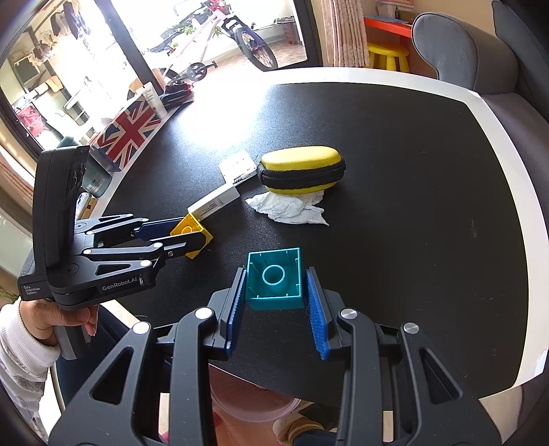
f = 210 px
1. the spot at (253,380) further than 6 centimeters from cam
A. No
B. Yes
B
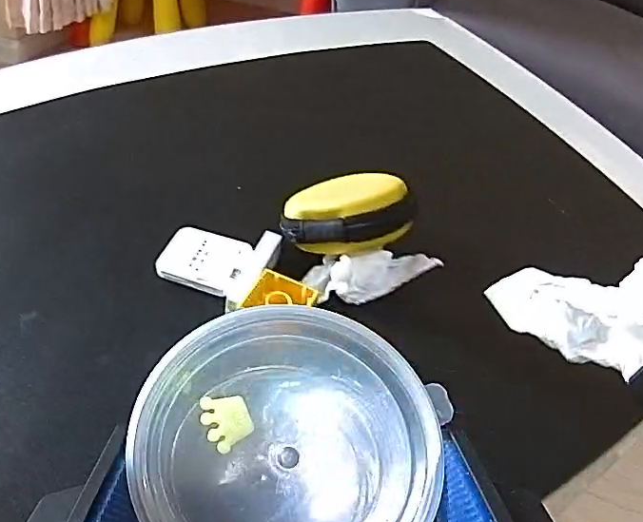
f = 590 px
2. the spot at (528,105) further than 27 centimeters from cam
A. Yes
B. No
A
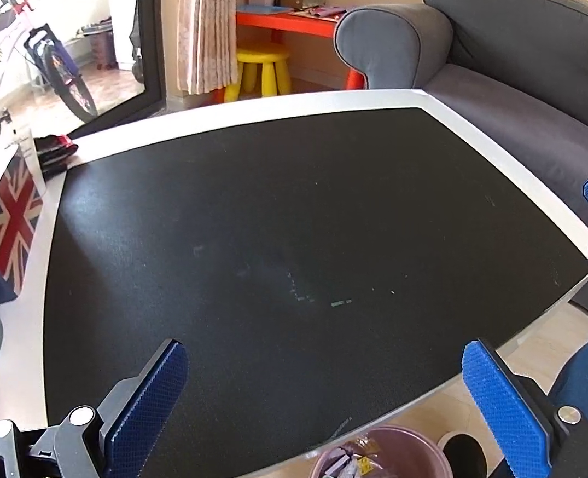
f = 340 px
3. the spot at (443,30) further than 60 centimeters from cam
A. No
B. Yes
B
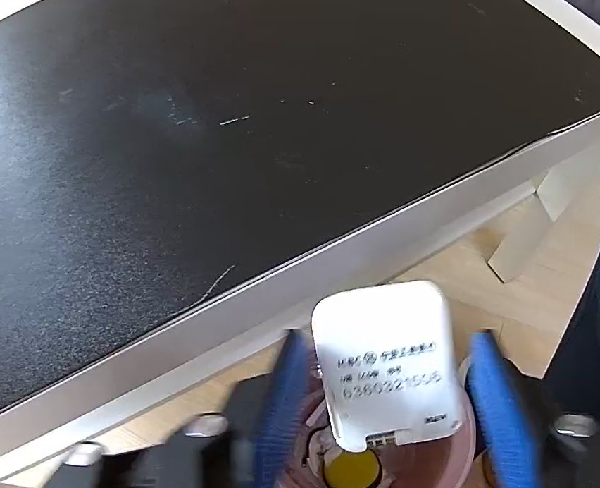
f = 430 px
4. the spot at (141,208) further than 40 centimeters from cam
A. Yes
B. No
B
